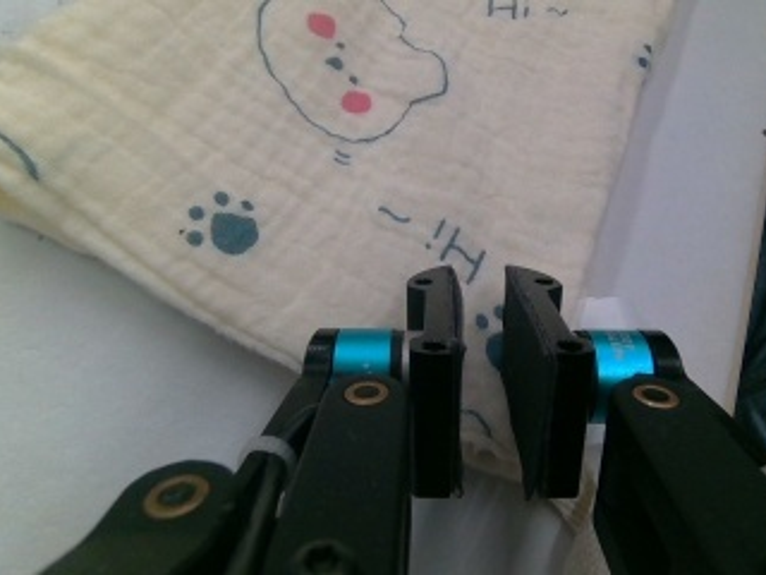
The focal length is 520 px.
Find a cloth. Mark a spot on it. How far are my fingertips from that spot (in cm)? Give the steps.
Where the fingertips would meet: at (473, 322), depth ≈ 11.4 cm
Cloth: at (317, 180), depth ≈ 13.1 cm
Forward = object depth − fingertip depth = 13.1 − 11.4 = 1.7 cm
Right of the fingertips ≈ -3.8 cm
Down from the fingertips ≈ -3.4 cm
Straight-line distance = √(forward² + right² + down²) = √(1.7² + (-3.8)² + (-3.4)²) = 5.4 cm
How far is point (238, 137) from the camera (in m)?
0.13
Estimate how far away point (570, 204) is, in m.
0.14
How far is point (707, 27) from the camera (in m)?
0.18
